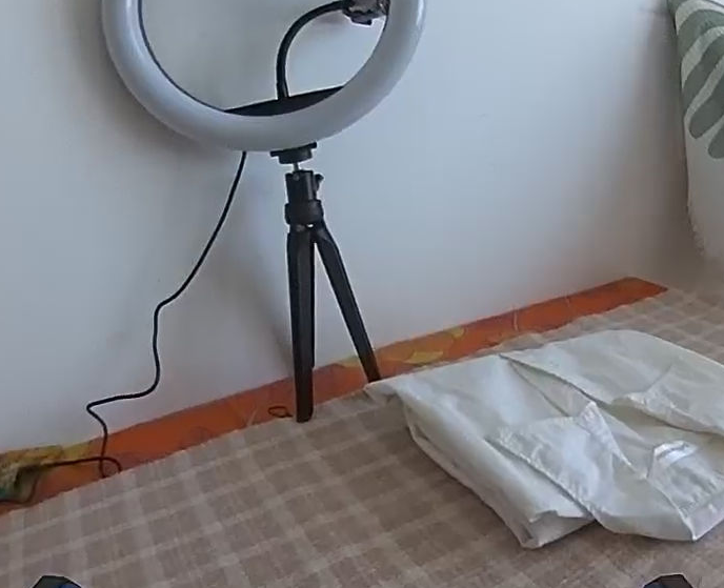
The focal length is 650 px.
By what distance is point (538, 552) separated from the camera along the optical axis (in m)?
0.340

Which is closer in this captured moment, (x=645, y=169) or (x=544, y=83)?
(x=544, y=83)

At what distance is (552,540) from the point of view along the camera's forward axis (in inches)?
13.63

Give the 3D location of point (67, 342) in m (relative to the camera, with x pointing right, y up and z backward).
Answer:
(-0.245, -0.034, -0.498)

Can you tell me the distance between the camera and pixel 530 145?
680 millimetres

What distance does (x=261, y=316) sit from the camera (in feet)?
1.902

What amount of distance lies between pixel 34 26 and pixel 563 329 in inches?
22.09

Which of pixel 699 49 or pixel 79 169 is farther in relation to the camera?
pixel 699 49

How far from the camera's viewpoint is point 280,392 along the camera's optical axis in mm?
580

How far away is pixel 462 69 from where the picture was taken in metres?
0.617

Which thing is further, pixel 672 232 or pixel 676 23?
pixel 672 232

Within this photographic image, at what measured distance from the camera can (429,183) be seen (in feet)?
2.074

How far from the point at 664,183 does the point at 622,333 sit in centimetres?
36.1

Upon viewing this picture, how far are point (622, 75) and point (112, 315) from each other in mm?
639

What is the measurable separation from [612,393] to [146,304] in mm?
384

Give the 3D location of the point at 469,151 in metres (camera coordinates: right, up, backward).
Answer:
(0.109, 0.147, -0.645)

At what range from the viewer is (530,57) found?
25.68 inches

